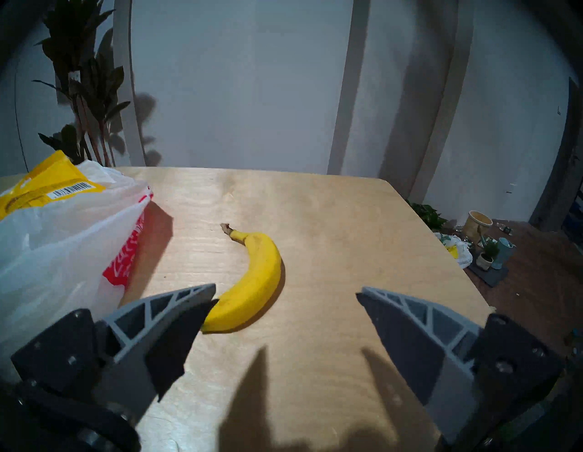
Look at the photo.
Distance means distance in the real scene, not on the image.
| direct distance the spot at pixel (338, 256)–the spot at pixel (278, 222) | 0.10 m |
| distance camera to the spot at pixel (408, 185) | 1.79 m |
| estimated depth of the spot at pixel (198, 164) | 1.56 m |
